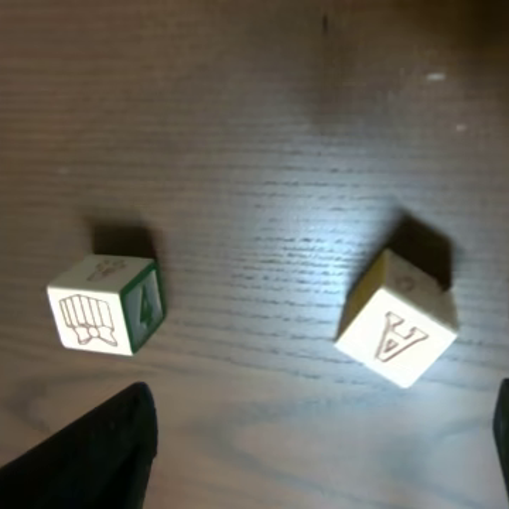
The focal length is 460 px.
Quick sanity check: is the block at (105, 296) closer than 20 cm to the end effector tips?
Yep.
